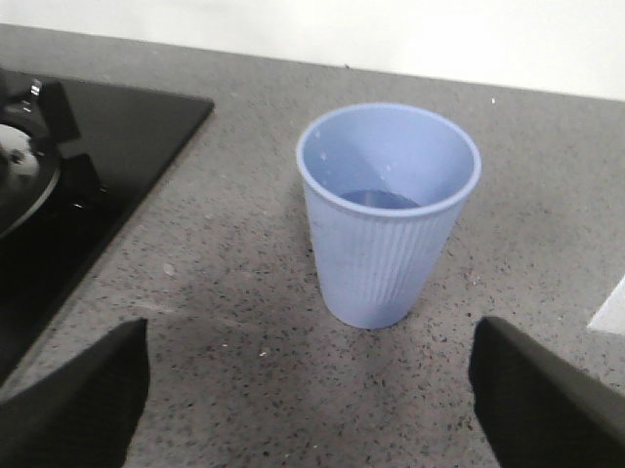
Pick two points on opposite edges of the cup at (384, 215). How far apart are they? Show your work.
Physical size ≈ 7.5 cm
Edge pixels: (299, 170), (443, 246)
Size in the image = √((443 - 299)² + (246 - 170)²) = 163 px
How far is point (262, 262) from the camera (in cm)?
30.7
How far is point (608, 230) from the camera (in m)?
0.329
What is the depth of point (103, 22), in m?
0.525
